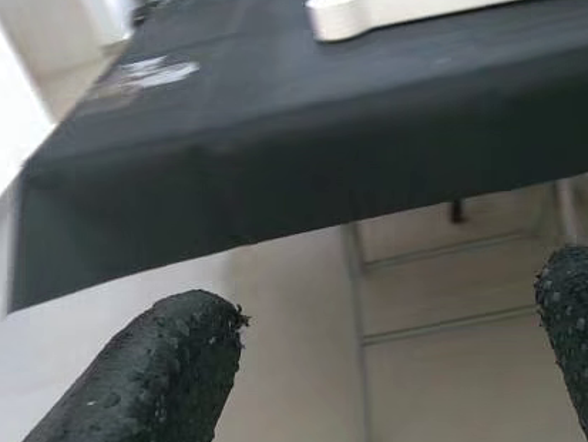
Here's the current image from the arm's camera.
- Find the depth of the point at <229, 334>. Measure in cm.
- 10 cm
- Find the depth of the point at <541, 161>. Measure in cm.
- 44 cm
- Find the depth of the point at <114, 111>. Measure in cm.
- 53 cm
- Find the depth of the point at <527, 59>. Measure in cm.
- 42 cm
